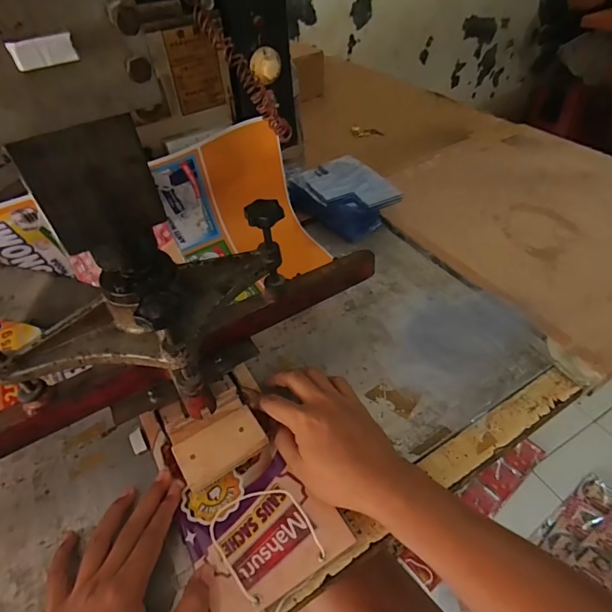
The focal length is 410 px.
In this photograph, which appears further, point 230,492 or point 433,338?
point 433,338

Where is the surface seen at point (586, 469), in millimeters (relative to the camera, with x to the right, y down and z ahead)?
(853, 497, 1263)

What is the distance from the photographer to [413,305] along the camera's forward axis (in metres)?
0.54

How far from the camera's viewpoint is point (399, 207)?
0.70m

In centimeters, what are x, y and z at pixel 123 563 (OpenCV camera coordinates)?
(-14.1, 19.9, 32.0)

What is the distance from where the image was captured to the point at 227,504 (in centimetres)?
37.6

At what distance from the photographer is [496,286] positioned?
550 mm

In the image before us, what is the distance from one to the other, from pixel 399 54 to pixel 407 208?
1689mm

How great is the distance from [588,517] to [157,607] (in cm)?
126.2

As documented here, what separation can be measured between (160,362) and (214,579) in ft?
0.59

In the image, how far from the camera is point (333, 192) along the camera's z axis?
66.7 cm

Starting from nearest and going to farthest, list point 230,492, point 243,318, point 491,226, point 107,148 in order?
1. point 107,148
2. point 230,492
3. point 243,318
4. point 491,226

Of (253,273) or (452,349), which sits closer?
(253,273)

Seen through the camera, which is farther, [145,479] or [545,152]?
[545,152]

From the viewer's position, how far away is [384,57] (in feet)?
6.44

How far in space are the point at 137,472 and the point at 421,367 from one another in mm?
317

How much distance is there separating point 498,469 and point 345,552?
110.4 cm

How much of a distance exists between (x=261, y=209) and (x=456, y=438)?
293 millimetres

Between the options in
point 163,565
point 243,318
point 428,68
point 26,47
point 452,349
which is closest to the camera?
point 26,47

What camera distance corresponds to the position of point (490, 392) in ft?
1.44

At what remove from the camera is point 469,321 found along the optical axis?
0.51 meters

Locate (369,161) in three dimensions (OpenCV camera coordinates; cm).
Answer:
(12.6, -28.6, 82.3)

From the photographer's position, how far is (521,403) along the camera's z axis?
0.44 m
